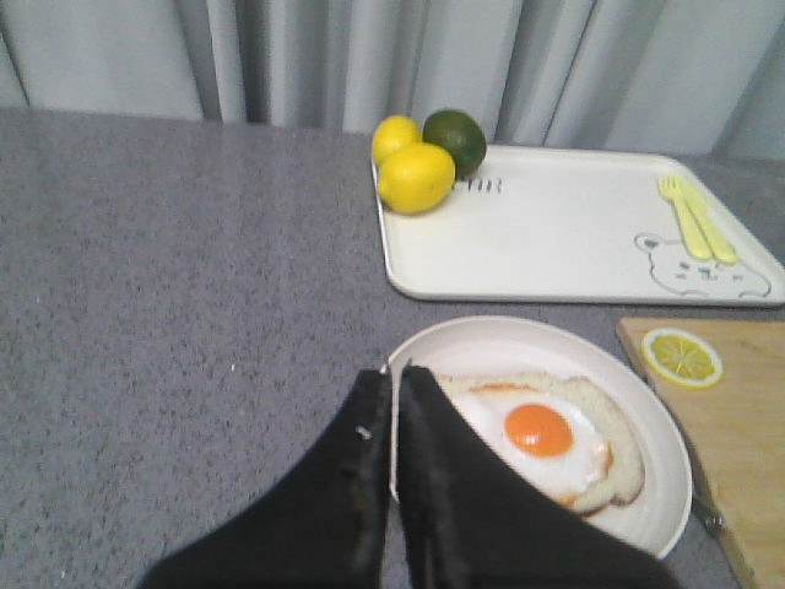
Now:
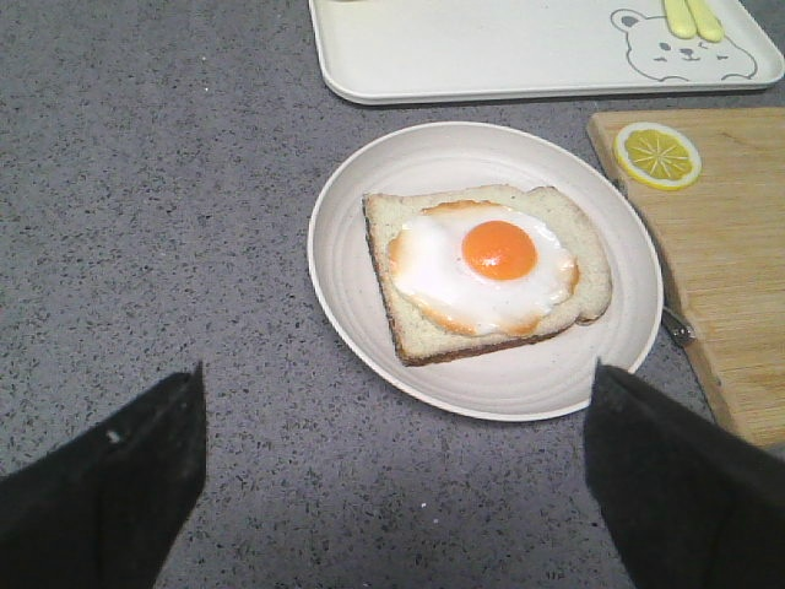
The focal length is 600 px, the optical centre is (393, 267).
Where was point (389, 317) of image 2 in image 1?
hidden
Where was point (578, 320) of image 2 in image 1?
[613, 501]
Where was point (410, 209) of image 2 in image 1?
[458, 387]
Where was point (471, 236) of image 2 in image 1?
[513, 415]
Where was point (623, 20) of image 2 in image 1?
[646, 243]
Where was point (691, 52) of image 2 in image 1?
[708, 271]
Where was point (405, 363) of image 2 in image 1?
hidden
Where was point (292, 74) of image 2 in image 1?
[362, 271]
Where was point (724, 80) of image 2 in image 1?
[741, 296]
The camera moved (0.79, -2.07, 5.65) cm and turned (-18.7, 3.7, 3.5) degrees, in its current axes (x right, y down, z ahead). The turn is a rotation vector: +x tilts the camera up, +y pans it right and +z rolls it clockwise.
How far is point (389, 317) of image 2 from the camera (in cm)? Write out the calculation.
Match in image 1: hidden, so can't triangulate
Estimated depth: about 31.6 cm
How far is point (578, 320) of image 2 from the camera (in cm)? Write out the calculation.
Match in image 1: (613, 501)
Lens distortion: small
With the camera's turn undone = (613, 501) rotated by (18.7, -3.7, -3.5) degrees = (564, 281)
Parallax in y = 281 - 320 = -39 px
Pixels from centre = 281 - 267 = 14 px
Depth = (focal length * move down - pixels from centre * move ahead) / parallax = (600 * (-2.07) - 14 * 5.65) / (-39) = (-1242 - 79.1) / (-39) = -1321.1 / (-39) = 33.9 cm
